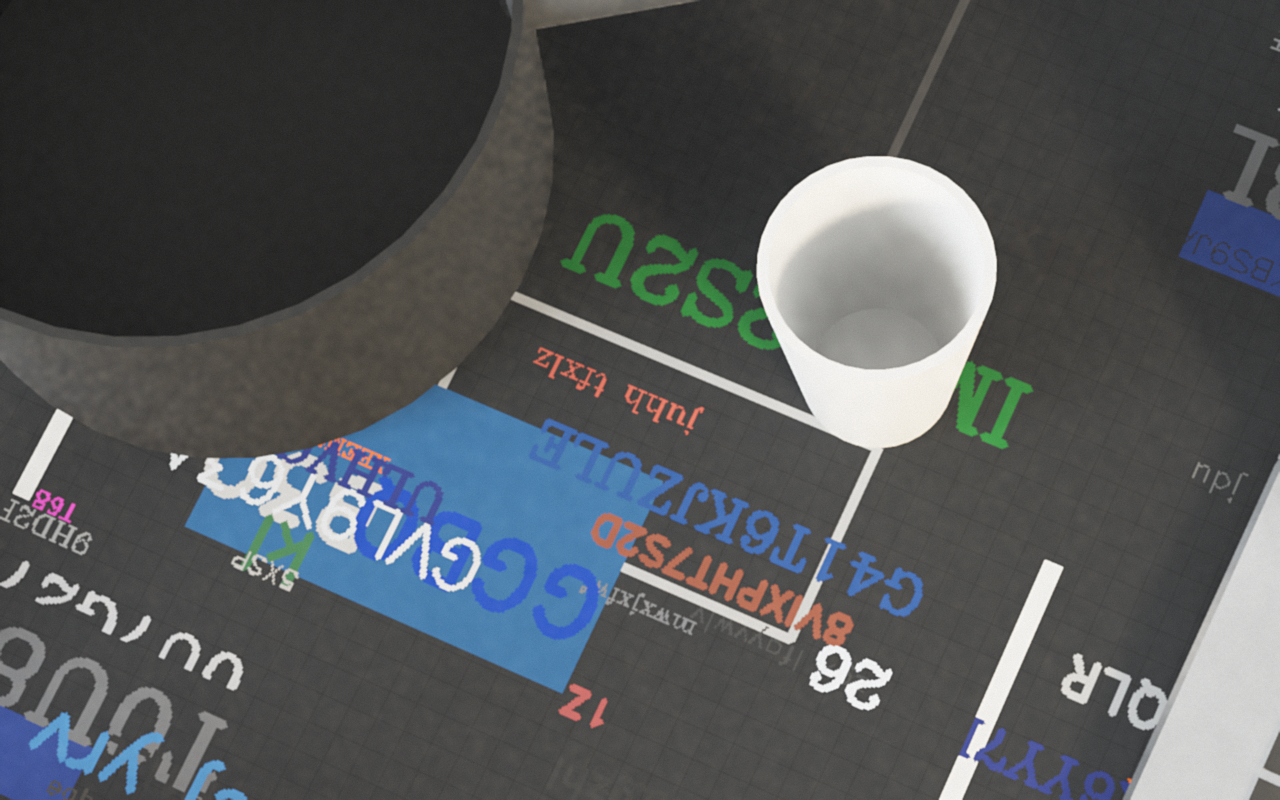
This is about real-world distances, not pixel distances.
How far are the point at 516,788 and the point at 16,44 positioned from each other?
0.288m

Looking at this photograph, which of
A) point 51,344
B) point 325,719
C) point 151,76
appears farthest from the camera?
point 151,76

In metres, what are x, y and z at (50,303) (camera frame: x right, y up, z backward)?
(-0.181, 0.030, -1.009)

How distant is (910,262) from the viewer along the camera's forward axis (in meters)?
0.955

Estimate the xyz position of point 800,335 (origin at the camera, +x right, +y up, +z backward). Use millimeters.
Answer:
(47, 19, -961)

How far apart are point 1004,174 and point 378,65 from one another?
0.198 metres

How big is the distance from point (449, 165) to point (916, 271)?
0.154 meters

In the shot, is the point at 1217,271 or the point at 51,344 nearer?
the point at 51,344

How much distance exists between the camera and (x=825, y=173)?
906 mm

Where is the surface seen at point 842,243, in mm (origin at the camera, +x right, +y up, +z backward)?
(58, 45, -945)

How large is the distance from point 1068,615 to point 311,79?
0.288 meters

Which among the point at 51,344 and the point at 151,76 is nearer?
the point at 51,344

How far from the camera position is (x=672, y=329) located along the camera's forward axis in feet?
3.267

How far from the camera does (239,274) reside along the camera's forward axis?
1007 mm

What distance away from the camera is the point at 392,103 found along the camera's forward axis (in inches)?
40.19

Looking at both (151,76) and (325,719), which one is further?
(151,76)

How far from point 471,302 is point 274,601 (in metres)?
0.108

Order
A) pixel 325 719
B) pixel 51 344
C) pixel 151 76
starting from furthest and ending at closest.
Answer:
pixel 151 76
pixel 325 719
pixel 51 344

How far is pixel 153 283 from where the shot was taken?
1008 millimetres

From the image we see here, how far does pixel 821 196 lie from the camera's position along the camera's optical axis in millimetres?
913

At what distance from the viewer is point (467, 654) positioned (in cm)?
97.0

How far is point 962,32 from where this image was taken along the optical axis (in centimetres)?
101.8

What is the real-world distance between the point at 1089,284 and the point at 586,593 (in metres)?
0.178
